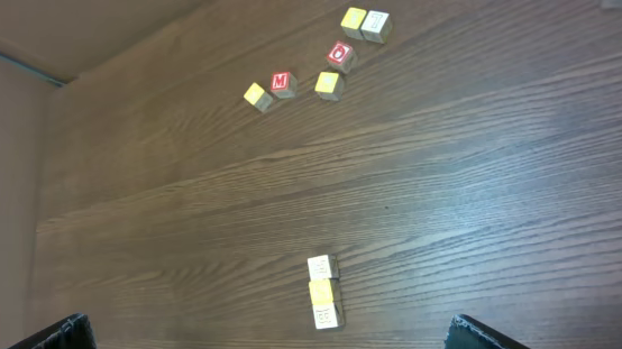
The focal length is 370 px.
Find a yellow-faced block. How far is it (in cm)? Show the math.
Pixel: (323, 287)
Edges: (309, 293), (338, 289)
Span in the image = √((338 - 309)² + (293 - 289)²) = 29 px
Actual span ≈ 3.8 cm
Depth = focal length × actual span / span in the image = 370 × 3.8 / 29 = 48.5 cm
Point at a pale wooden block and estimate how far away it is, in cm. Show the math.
Pixel: (321, 264)
Edges: (309, 268), (337, 265)
Span in the image = √((337 - 309)² + (268 - 265)²) = 28 px
Actual span ≈ 3.8 cm
Depth = focal length × actual span / span in the image = 370 × 3.8 / 28 = 50.2 cm
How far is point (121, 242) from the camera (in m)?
0.74
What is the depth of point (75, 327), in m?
0.09
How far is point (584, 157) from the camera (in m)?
0.38
